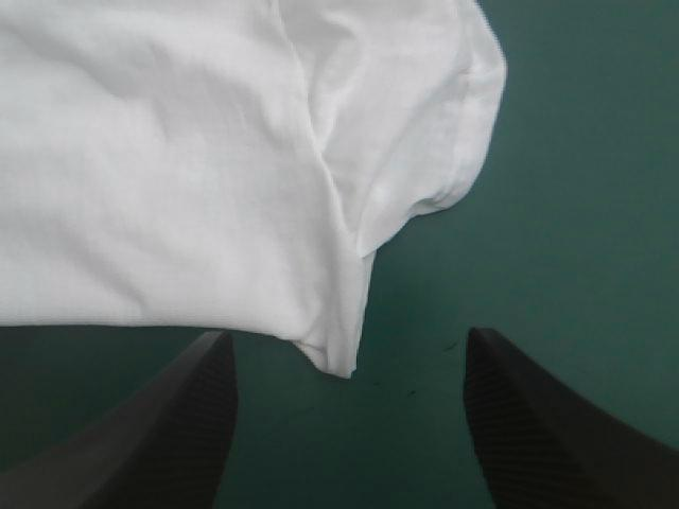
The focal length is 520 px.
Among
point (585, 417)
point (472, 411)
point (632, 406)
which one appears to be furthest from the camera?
point (632, 406)

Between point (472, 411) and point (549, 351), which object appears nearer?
point (472, 411)

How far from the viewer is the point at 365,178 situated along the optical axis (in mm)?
279

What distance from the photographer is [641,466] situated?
0.067 metres

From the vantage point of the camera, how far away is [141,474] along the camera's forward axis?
72 millimetres

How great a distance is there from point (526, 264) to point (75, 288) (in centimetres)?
24.2

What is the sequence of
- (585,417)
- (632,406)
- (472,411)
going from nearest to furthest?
(585,417) → (472,411) → (632,406)

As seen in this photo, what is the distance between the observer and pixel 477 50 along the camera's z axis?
279 mm

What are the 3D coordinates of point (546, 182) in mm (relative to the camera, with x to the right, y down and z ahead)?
(110, -25, 278)

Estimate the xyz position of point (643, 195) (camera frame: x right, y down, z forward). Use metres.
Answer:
(0.159, -0.018, 0.275)

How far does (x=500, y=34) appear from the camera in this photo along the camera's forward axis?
11.04 inches

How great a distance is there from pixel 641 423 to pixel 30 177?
1.146 feet

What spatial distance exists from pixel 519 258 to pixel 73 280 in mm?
239

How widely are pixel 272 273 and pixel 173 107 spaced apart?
0.105m

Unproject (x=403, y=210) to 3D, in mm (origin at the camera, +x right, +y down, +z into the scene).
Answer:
(35, -10, 278)

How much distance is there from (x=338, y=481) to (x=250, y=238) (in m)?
0.138

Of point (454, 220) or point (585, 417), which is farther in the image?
point (454, 220)

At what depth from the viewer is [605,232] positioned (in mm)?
277

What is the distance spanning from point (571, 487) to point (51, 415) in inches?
11.52

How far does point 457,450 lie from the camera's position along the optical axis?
0.278 metres

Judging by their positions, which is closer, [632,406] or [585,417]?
[585,417]

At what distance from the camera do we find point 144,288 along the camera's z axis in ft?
0.931

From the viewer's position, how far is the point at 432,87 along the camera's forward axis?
27.8 centimetres
